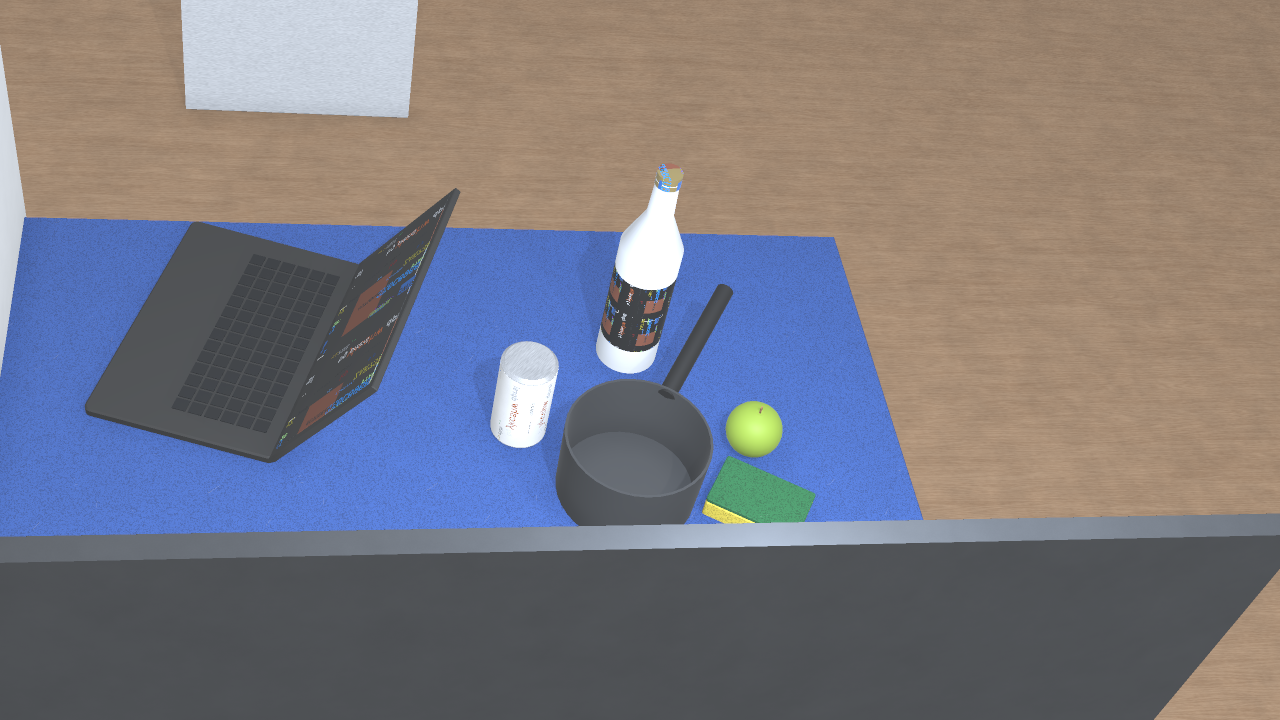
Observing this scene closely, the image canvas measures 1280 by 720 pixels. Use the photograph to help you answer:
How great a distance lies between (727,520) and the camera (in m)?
1.832

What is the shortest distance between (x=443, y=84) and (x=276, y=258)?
4.978ft

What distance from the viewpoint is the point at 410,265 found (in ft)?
5.957

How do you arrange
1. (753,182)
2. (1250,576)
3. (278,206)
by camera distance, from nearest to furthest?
(1250,576)
(278,206)
(753,182)

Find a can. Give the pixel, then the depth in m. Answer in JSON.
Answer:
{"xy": [523, 394], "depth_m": 1.784}

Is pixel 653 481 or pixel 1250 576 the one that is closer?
pixel 1250 576

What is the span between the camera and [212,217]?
3.038 metres

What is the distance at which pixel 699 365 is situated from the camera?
1.999 m

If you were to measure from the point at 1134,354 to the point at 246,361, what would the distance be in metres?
2.015

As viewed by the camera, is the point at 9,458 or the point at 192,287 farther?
the point at 192,287

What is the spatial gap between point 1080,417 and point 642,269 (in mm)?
1533

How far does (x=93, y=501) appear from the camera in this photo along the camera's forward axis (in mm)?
1711

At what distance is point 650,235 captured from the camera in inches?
71.51

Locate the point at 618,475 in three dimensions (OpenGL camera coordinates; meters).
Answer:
(-0.025, -0.135, -1.855)

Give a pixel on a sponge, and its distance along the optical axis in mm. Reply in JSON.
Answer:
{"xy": [755, 496], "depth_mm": 1834}

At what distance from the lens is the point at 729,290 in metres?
1.921

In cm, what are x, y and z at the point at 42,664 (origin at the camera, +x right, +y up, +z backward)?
(-41.2, -21.0, -109.2)

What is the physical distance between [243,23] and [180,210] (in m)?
0.388

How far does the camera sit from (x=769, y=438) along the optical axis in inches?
73.78
